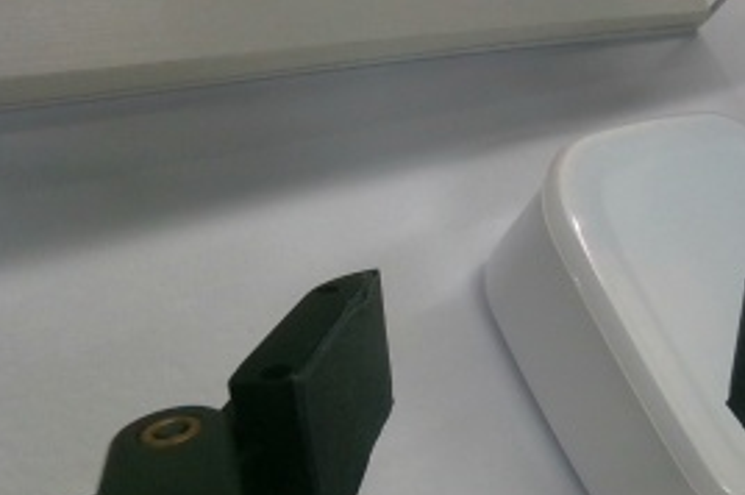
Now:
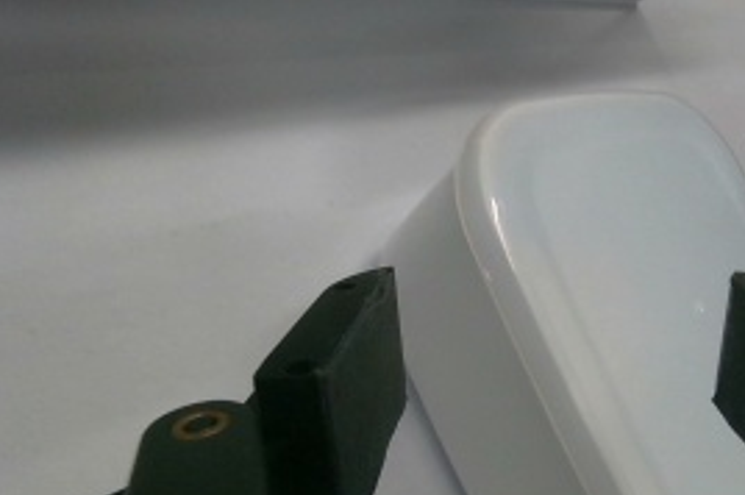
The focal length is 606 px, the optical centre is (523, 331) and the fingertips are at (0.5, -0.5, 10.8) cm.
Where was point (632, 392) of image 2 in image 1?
[698, 364]
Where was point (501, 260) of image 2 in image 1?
[586, 267]
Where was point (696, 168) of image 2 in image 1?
out of view
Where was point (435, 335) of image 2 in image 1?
[534, 328]
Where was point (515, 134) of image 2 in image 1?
[589, 160]
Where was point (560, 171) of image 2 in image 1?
[626, 187]
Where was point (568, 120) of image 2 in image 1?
[630, 146]
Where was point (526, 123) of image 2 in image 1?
[598, 149]
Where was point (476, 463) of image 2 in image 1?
[575, 430]
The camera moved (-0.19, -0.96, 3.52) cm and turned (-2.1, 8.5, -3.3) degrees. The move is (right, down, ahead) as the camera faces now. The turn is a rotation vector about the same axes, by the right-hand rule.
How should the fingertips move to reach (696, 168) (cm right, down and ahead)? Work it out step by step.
In image 1: out of view, so can't triangulate
Depth by eye ≈ 17.7 cm
Right of the camera = (x − centre x) × depth / focal length = (696 − 523) × 17.7 / 606 = 5.1 cm
Down from the camera = (y − centre y) × depth / focal length = (168 − 331) × 17.7 / 606 = -4.8 cm
From the fingertips = (right, down, depth) − fingertips = (5.1, -4.8, 17.7) − (0.5, -0.5, 10.8) = (4.6, -4.3, 6.9) cm
Between the fingers? no
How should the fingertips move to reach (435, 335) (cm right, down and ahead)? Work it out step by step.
In image 1: (534, 328)
Lens distortion: small
Without the rotation = (534, 328) rotated by (2.1, -8.5, 3.3) degrees = (444, 304)
Disparity in y = 304 − 335 = -31 px
Pixels from centre = 304 − 331 = -27 px
Depth = (focal length × move down − pixels from centre × move ahead) / disparity = (606 × (-0.96) − (-27) × 3.52) / (-31) = (-581.76 − (-95.04)) / (-31) = -486.72 / (-31) = 15.7 cm
Right of the camera = (x − centre x) × depth / focal length = (435 − 523) × 15.7 / 606 = -2.3 cm
Down from the camera = (y − centre y) × depth / focal length = (335 − 331) × 15.7 / 606 = 0.1 cm
From the fingertips = (right, down, depth) − fingertips = (-2.3, 0.1, 15.7) − (0.5, -0.5, 10.8) = (-2.8, 0.6, 4.9) cm
Between the fingers? no
